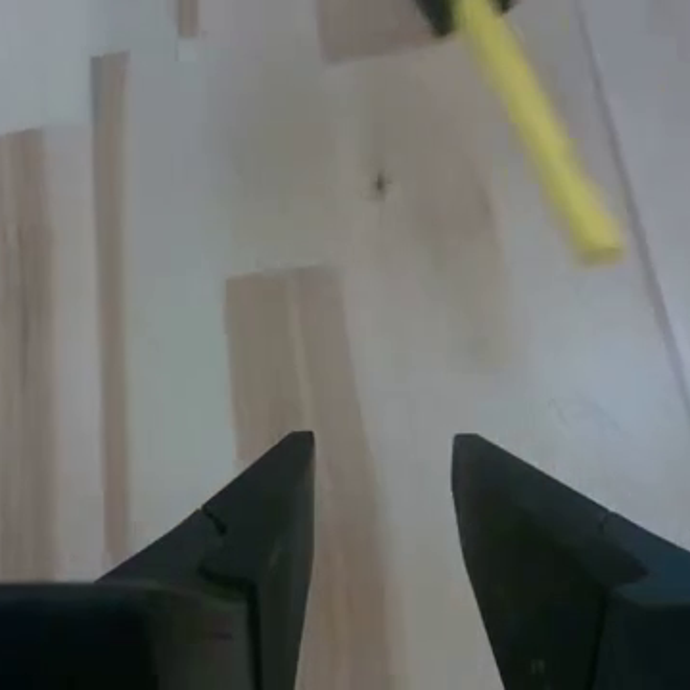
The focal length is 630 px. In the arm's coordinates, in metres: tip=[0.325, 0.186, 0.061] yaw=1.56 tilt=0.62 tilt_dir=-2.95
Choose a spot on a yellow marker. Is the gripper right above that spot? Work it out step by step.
Yellow marker: pixel (574, 192)
Going straight down, the gripper lands at: (400, 478)
Offset right in the image ≈ 0.039 m
Offset up in the image ≈ 0.055 m
Image right, in the arm's axes = (cos(yaw), sin(yaw)) = (cos(1.56), sin(1.56)) = (0.011, 1.000)
Image up, in the arm's axes = (-sin(yaw), cos(yaw)) = (-1.000, 0.011)
Move = offset right * image right + offset up * image up = 0.039 * (0.011, 1.000) + 0.055 * (-1.000, 0.011) = (-0.055, 0.040) m
New position = tip + move = (0.325, 0.186) + (-0.055, 0.040) = (0.270, 0.226) m
Distance to move = sqrt((-0.055)^2 + 0.040^2) = 0.068 m
Lined up (within 0.02 m)? 0.068 >= 0.02, so no
